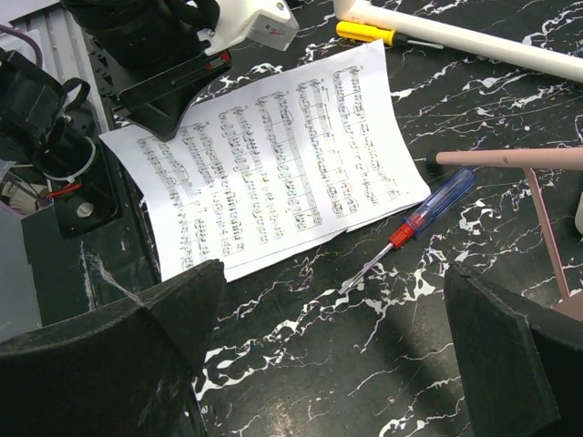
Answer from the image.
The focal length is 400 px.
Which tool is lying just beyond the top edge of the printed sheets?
A yellow-handled screwdriver
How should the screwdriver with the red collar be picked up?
By its handle
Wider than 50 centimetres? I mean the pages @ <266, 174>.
no
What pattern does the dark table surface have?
White marble-like veins
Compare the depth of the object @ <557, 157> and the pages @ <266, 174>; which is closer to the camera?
the object @ <557, 157>
